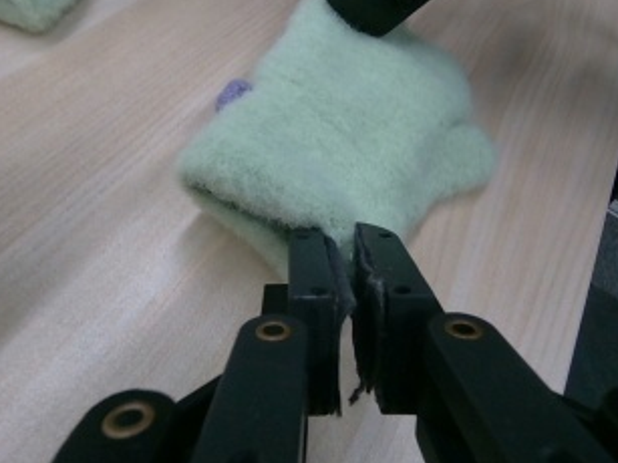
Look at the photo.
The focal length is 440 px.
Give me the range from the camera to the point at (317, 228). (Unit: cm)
Around 10 centimeters
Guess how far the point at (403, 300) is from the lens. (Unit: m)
Around 0.07 meters
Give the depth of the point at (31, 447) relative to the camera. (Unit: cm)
Around 9 centimeters
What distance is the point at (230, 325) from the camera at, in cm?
Around 11 centimeters
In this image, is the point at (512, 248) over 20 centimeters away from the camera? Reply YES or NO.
NO
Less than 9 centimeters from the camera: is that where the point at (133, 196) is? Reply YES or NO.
NO
